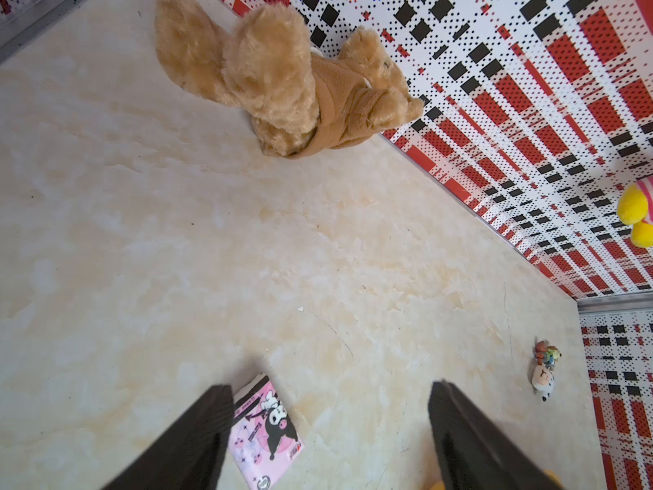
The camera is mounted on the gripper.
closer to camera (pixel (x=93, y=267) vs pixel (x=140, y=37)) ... Pixel (x=93, y=267)
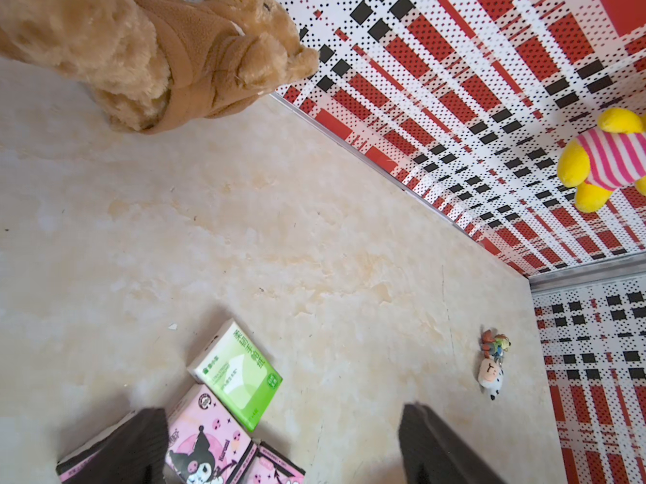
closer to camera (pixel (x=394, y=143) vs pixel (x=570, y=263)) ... Pixel (x=394, y=143)
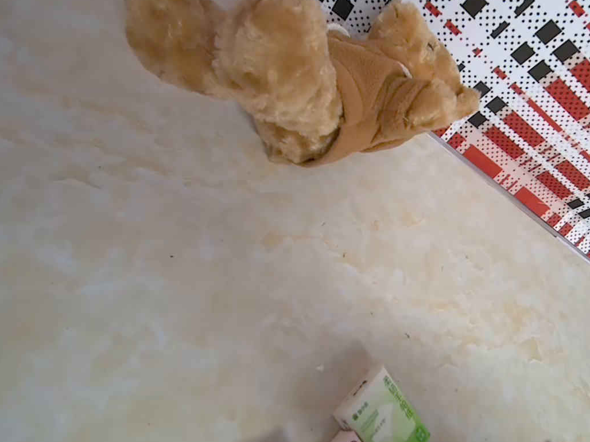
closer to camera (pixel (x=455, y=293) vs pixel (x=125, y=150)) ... Pixel (x=125, y=150)
